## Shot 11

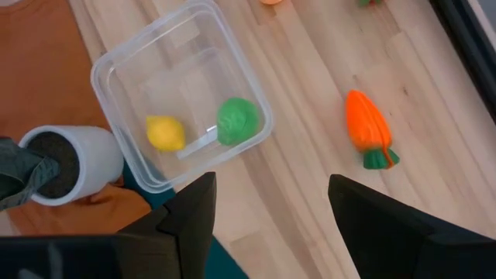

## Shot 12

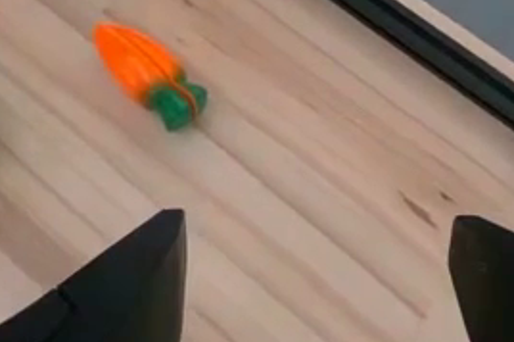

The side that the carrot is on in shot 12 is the left.
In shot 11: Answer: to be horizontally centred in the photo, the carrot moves left.
